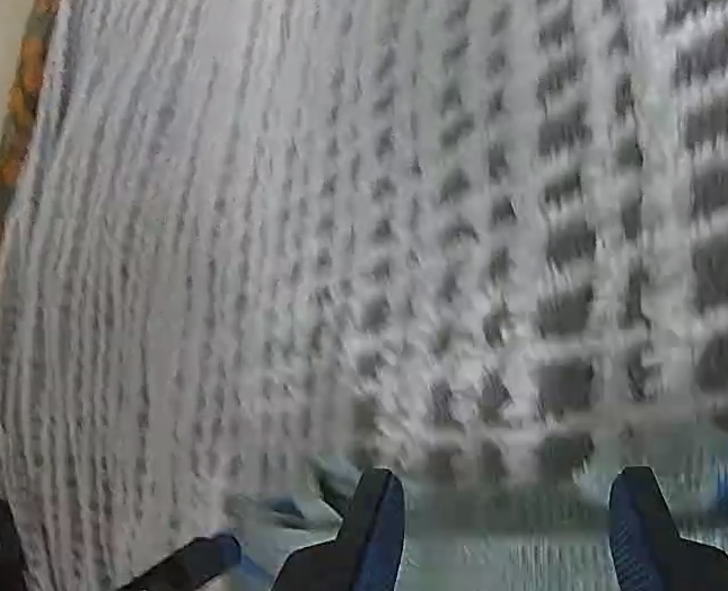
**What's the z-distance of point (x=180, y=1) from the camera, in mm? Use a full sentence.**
The range from the camera to point (x=180, y=1) is 833 millimeters.

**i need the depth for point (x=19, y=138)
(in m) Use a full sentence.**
The z-distance from the camera to point (x=19, y=138) is 0.943 meters.

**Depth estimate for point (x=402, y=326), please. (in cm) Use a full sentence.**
The camera sees point (x=402, y=326) at a depth of 25.9 centimeters.

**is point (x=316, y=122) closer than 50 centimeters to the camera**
Yes.

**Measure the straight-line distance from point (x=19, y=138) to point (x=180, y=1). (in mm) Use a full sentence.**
A straight line from point (x=19, y=138) to point (x=180, y=1) would be 329 millimeters long.

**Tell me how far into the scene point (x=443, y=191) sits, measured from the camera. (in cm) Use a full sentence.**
In camera coordinates, point (x=443, y=191) has a depth of 25.6 centimeters.

